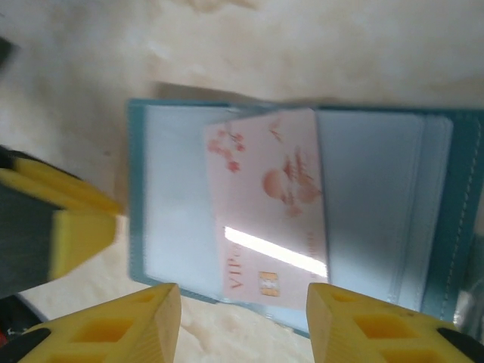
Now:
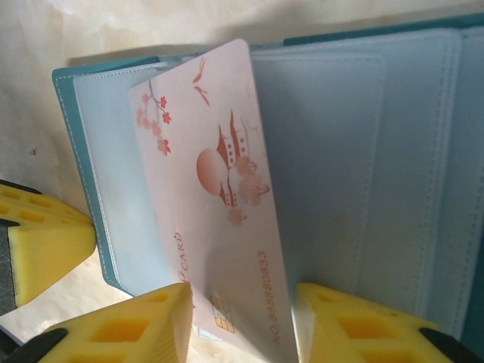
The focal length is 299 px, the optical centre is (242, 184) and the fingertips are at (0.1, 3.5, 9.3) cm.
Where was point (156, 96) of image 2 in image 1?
[232, 133]
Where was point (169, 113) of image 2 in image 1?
[242, 144]
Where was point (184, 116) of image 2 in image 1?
[257, 147]
